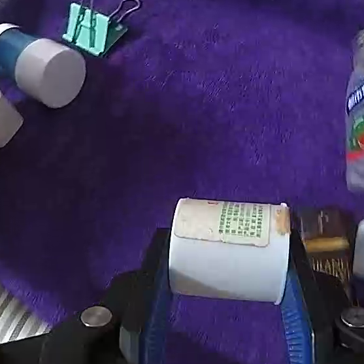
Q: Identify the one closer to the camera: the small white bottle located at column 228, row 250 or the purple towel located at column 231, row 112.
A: small white bottle
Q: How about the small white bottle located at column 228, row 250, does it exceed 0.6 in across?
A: Yes
